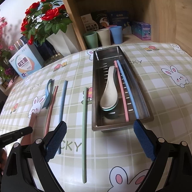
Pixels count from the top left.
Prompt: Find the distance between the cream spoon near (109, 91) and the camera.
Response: ~195 millimeters

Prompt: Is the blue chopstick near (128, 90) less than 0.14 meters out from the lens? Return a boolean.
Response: False

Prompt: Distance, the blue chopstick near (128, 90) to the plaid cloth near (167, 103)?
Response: ~99 millimeters

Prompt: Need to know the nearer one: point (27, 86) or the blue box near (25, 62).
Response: Point (27, 86)

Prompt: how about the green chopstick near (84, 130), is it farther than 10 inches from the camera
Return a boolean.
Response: False

